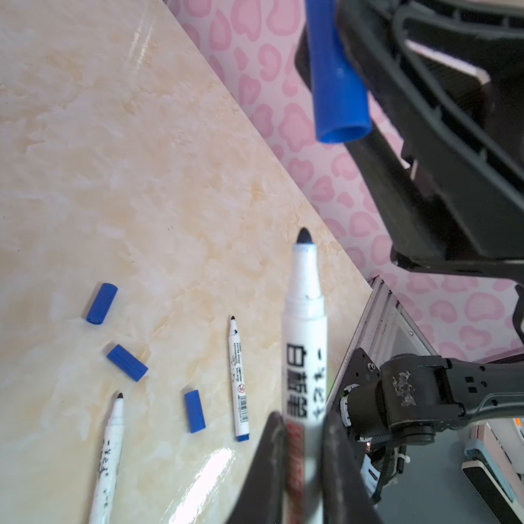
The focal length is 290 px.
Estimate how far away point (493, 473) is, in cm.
54.3
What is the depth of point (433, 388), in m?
0.33
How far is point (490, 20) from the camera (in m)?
0.08
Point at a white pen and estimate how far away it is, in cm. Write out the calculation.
Position in the image: (305, 317)
Edge pixels: (282, 375), (325, 376)
Size in pixels = √((325 − 282)² + (376 − 375)²) = 43 px
Actual size ≈ 1.2 cm
Depth = focal length × actual size / size in pixels = 290 × 1.2 / 43 = 8.1 cm
